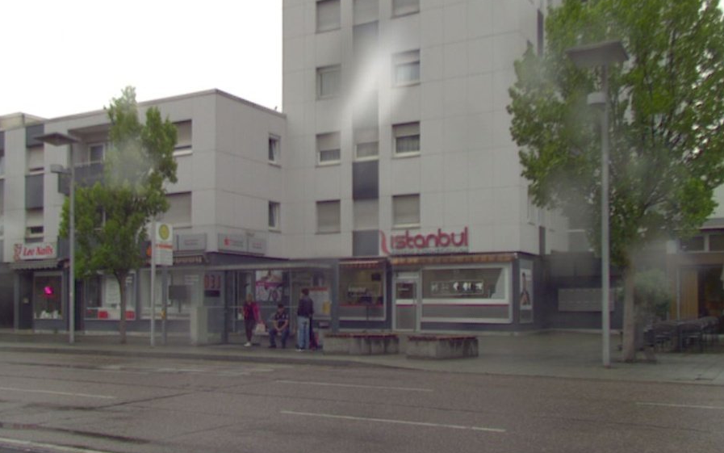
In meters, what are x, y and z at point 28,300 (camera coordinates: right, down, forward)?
(-15.24, 3.26, 35.23)

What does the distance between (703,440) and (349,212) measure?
25.1 m

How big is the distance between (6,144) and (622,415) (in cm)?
3267

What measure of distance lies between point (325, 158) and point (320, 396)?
2294 centimetres

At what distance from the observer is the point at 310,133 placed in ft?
112

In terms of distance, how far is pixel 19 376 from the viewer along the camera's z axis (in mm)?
15238

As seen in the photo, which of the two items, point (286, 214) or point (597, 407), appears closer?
point (597, 407)

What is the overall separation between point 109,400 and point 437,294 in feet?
84.7

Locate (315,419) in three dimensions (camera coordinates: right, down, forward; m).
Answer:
(-0.58, 2.30, 9.78)

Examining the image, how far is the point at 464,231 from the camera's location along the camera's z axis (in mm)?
30845

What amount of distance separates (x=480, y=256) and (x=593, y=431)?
21677 millimetres

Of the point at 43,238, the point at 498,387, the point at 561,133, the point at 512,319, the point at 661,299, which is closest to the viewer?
the point at 498,387

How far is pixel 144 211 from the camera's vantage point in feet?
84.5

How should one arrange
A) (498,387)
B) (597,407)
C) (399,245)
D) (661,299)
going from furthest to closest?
(399,245) → (661,299) → (498,387) → (597,407)

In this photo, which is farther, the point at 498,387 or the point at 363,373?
the point at 363,373

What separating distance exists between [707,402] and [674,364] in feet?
22.3

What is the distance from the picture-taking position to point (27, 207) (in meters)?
34.8

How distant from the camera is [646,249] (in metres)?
19.1

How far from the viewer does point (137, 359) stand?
1941cm

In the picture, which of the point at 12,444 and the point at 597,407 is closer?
the point at 597,407

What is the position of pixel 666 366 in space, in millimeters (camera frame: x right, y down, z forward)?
(6125, 2792, 17035)

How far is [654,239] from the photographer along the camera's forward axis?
2010cm

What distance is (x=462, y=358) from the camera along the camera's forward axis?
785 inches
